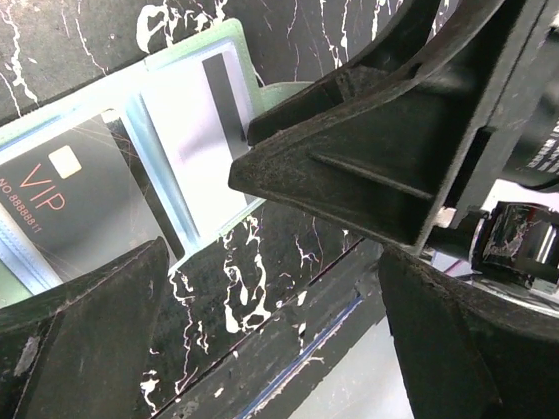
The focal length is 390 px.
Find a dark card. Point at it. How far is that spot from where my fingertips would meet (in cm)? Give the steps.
Where the fingertips would meet: at (271, 251), depth ≈ 14.9 cm
Dark card: at (79, 194), depth ≈ 15.7 cm
Ahead = object depth - fingertip depth = 15.7 - 14.9 = 0.8 cm
Right of the fingertips ≈ -7.7 cm
Down from the fingertips ≈ -2.2 cm
Distance = √(ahead² + right² + down²) = √(0.8² + (-7.7)² + (-2.2)²) = 8.0 cm
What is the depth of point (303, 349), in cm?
34.5
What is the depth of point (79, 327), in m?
0.085
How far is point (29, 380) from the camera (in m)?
0.068
